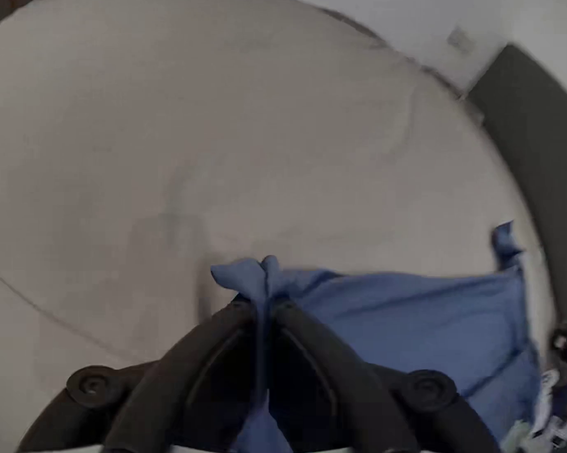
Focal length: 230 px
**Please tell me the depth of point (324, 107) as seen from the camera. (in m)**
Around 0.28 m.

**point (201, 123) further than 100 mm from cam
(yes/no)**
Yes.

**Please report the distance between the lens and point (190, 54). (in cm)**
Around 25 cm.

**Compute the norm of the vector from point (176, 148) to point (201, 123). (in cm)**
Around 4 cm.

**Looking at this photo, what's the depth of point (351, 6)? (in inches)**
Around 25 in.

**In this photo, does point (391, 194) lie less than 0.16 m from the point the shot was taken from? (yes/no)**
No.

